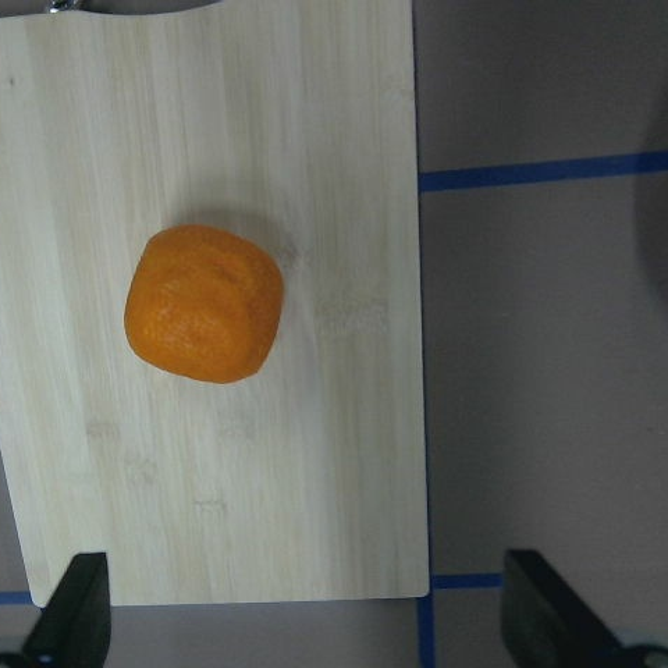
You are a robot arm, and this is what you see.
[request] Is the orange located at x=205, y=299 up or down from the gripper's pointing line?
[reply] up
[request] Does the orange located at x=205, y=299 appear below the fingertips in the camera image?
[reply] no
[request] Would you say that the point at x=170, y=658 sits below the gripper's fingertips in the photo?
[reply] yes
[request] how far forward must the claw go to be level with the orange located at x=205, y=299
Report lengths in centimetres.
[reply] 13
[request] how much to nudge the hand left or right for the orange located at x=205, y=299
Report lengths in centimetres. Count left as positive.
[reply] 3
